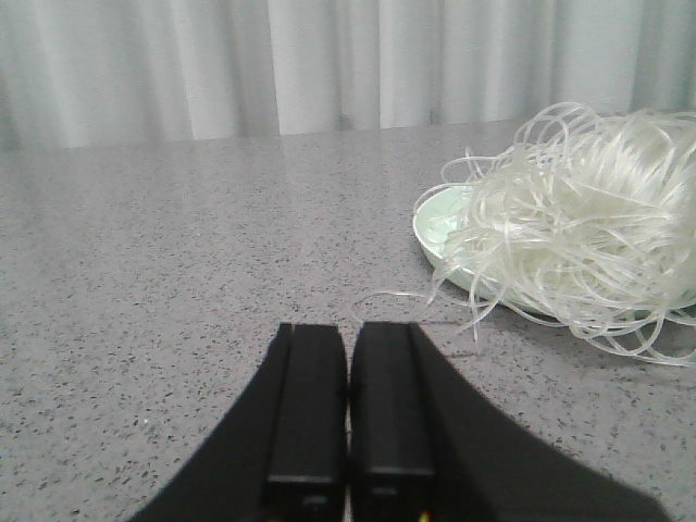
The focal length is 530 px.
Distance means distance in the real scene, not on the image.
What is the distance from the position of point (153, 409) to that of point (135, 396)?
15 mm

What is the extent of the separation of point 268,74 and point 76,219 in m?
0.335

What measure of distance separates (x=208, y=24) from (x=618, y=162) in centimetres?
55.2

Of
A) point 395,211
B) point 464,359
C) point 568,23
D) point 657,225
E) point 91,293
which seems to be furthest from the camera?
point 568,23

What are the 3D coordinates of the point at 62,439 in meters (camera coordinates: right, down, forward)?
(-0.118, 0.083, 0.221)

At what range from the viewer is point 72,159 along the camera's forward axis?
660 millimetres

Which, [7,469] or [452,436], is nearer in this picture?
[452,436]

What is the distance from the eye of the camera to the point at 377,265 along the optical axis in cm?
34.1

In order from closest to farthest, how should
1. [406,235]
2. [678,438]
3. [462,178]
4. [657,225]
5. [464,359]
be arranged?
[678,438]
[657,225]
[464,359]
[406,235]
[462,178]

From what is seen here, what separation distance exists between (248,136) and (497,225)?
52.6 cm

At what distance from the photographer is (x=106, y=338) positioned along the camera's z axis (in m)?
0.288

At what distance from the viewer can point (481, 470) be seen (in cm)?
6.6

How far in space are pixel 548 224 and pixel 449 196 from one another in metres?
0.142

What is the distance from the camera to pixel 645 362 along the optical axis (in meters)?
0.241

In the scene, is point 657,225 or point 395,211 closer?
point 657,225

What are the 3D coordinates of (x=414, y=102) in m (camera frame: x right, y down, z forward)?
(0.085, -0.173, 0.690)

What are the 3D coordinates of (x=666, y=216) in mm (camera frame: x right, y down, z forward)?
(133, -8, 226)

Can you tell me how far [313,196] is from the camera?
471mm

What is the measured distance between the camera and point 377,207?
437 mm

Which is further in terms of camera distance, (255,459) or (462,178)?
(462,178)

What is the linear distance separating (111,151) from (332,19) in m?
0.325

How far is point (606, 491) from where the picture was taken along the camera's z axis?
0.204 ft

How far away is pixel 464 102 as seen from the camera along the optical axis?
0.710m
